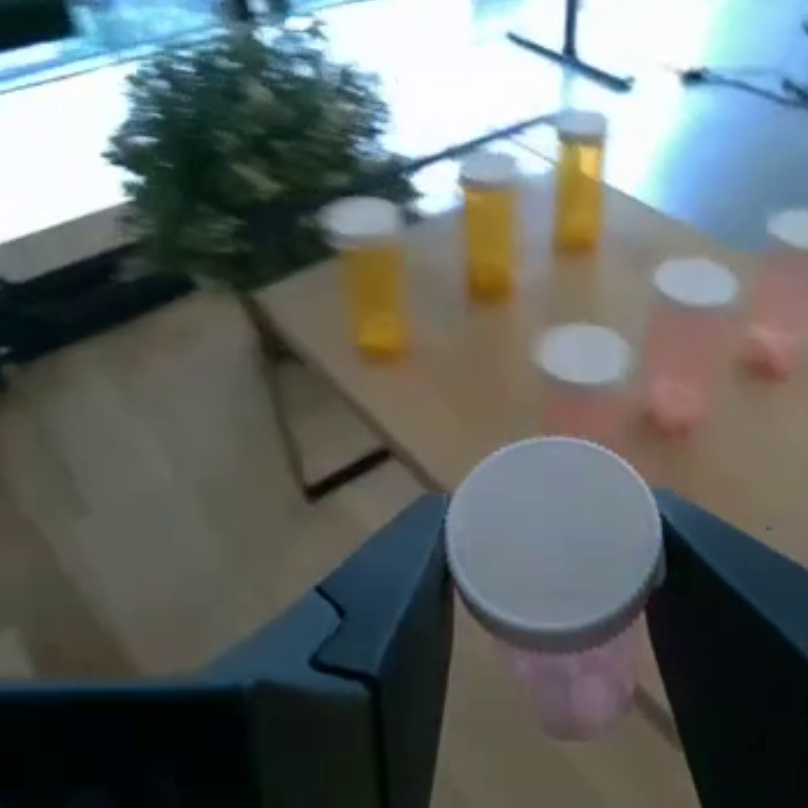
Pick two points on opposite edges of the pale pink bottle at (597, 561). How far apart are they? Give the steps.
Actual size ~ 2.4 cm
Edge pixels: (488, 629), (659, 524)
Apparent size = sqrt((659 - 488)**2 + (629 - 524)**2) = 201 px
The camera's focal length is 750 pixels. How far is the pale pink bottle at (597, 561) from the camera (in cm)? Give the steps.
Distance = focal length * actual size / apparent size = 750 * 2.4 / 201 = 9.0 cm
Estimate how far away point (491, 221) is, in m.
0.31
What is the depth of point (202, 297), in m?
0.59
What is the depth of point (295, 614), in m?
0.07
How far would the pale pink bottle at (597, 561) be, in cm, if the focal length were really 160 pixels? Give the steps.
Distance = focal length * actual size / apparent size = 160 * 2.4 / 201 = 1.9 cm
